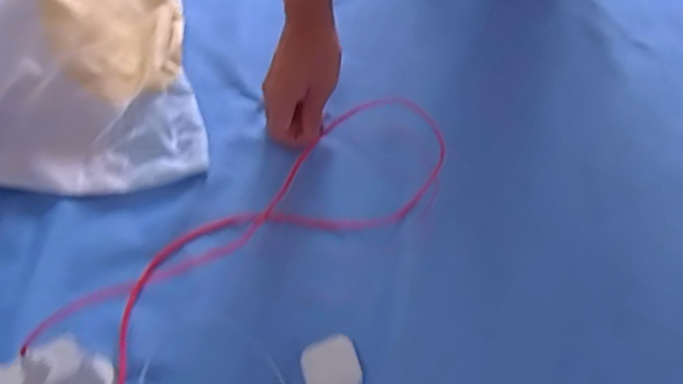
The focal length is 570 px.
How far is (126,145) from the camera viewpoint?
58.9 centimetres

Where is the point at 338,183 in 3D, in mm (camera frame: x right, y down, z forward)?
(-1, -8, 557)

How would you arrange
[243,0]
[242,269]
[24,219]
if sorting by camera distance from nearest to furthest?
[242,269] < [24,219] < [243,0]

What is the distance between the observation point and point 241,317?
49.3cm

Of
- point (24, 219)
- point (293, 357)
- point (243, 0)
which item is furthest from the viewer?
point (243, 0)

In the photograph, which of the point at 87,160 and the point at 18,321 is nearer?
the point at 18,321

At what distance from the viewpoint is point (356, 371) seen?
453 millimetres

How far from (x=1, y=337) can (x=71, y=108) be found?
8.36 inches

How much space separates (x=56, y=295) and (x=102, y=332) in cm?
6.6

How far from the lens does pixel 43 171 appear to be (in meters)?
0.573

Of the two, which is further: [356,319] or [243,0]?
[243,0]

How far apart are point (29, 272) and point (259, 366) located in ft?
0.766

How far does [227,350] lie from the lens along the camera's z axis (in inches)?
18.91

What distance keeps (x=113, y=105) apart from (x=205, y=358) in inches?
10.93

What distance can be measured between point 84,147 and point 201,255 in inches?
6.57

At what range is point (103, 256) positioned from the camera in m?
0.543

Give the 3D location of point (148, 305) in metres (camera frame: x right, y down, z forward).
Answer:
(-0.163, 0.097, 0.515)

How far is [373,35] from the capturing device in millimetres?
640

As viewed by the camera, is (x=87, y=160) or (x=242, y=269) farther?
(x=87, y=160)

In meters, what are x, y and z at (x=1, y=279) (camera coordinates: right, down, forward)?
(-0.296, 0.078, 0.547)

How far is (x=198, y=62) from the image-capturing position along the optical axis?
0.644 m

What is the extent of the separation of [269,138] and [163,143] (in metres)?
0.102

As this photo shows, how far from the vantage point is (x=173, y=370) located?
0.478 metres
